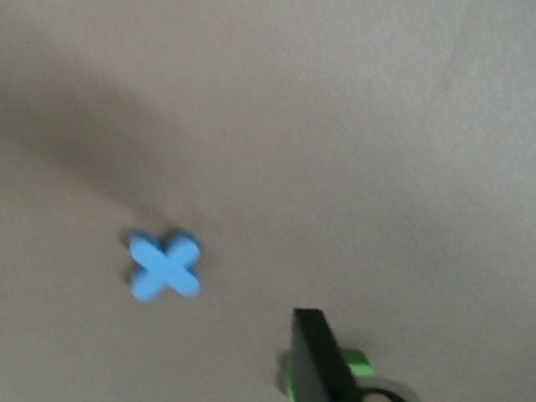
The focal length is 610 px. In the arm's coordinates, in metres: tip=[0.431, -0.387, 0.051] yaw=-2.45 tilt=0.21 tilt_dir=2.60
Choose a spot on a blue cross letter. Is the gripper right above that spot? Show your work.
Blue cross letter: pixel (164, 265)
Where the gripper would land: (139, 250)
Offset right in the image ≈ 0.009 m
Offset up in the image ≈ -0.006 m
Image right, in the arm's axes = (cos(yaw), sin(yaw)) = (cos(-2.45), sin(-2.45)) = (-0.770, -0.638)
Image up, in the arm's axes = (-sin(yaw), cos(yaw)) = (0.638, -0.770)
Move = offset right · image right + offset up · image up = 0.009 · (-0.770, -0.638) + (-0.006) · (0.638, -0.770) = (-0.011, -0.001) m
Target = tip + move = (0.431, -0.387) + (-0.011, -0.001) = (0.420, -0.388) m
Length of the move = √((-0.011)² + (-0.001)²) = 0.011 m
Lined up (within 0.02 m)? 0.011 < 0.02, so yes
